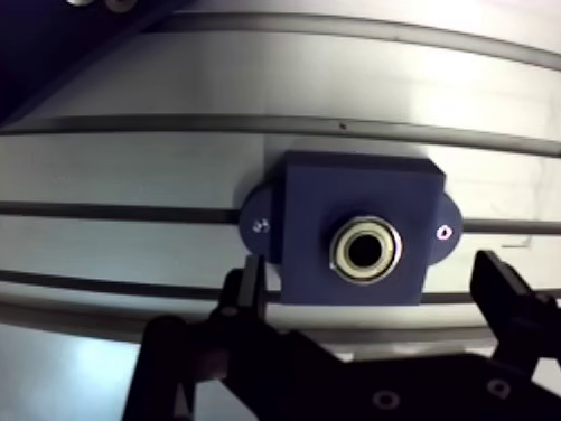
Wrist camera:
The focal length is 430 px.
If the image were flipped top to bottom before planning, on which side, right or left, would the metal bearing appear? right
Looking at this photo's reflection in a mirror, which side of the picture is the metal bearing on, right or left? left
